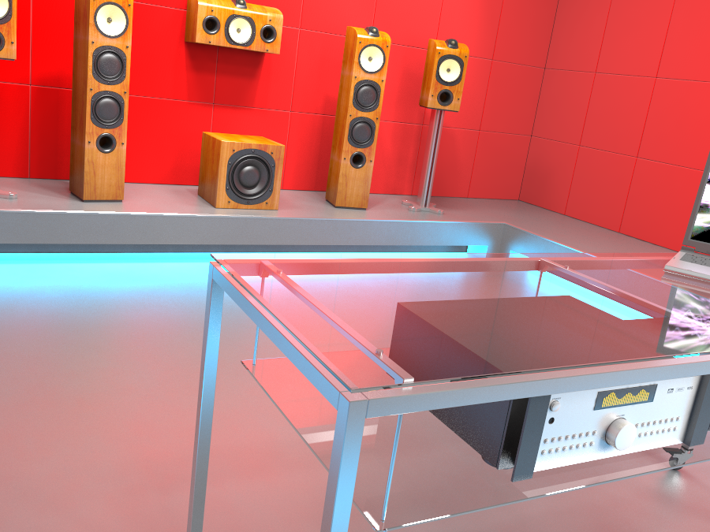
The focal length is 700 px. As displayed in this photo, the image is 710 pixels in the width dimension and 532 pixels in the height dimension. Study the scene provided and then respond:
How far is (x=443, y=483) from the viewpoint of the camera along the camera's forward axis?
102 cm

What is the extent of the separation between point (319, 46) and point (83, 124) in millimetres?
1635

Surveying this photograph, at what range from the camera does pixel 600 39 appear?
477cm

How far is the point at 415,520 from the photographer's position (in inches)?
36.3

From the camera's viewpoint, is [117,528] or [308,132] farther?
[308,132]

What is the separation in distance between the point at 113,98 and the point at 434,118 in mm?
1925

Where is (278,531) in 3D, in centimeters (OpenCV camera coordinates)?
(-18, 61, 161)

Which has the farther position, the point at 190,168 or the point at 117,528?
the point at 190,168

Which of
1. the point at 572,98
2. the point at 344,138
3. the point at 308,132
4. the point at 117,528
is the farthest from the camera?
the point at 572,98

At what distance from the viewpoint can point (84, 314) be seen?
2701 mm

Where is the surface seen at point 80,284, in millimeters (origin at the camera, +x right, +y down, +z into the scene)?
(-1189, 82, 3011)

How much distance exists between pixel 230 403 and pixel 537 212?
11.2 ft

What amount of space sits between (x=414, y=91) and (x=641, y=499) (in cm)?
337

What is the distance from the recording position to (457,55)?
418 centimetres

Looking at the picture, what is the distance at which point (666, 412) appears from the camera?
1169 mm

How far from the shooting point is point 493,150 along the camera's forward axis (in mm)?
5229

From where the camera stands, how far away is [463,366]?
2.97 ft

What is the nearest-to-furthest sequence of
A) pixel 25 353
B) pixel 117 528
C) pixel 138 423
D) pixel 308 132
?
pixel 117 528
pixel 138 423
pixel 25 353
pixel 308 132

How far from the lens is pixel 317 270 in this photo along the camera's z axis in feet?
4.05

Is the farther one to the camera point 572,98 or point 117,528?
point 572,98

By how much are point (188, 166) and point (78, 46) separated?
1019 millimetres

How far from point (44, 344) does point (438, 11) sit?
11.2 ft

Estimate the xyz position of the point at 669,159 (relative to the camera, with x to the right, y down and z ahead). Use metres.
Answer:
(1.92, -0.65, 4.32)
